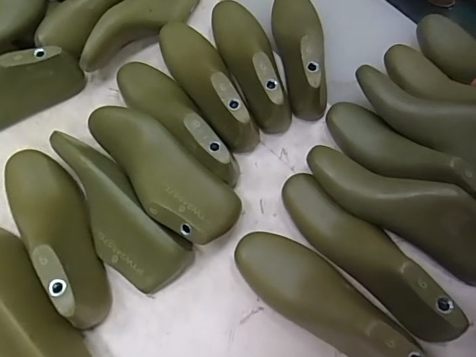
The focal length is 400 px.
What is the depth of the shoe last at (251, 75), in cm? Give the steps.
Edge pixels: (221, 1), (286, 131)
Physical size ≈ 20.8 cm
Size in pixels = √((286 - 221)² + (131 - 1)²) = 145 px
Distance from the camera = focal length · physical size / size in pixels = 400 · 20.8 / 145 = 57.4 cm
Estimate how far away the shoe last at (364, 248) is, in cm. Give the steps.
Edge pixels: (284, 183), (459, 336)
Physical size ≈ 25.6 cm
Size in pixels = √((459 - 284)² + (336 - 183)²) = 232 px
Distance from the camera = focal length · physical size / size in pixels = 400 · 25.6 / 232 = 44.1 cm
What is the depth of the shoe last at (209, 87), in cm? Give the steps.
Edge pixels: (165, 25), (256, 146)
Physical size ≈ 21.0 cm
Size in pixels = √((256 - 165)² + (146 - 25)²) = 151 px
Distance from the camera = focal length · physical size / size in pixels = 400 · 21.0 / 151 = 55.6 cm
